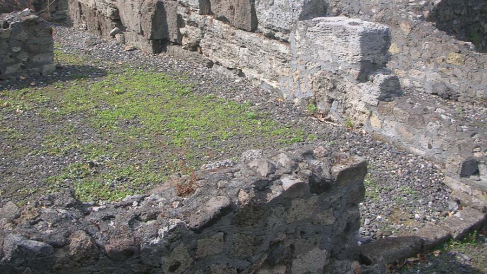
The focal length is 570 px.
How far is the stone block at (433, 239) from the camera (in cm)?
382.4
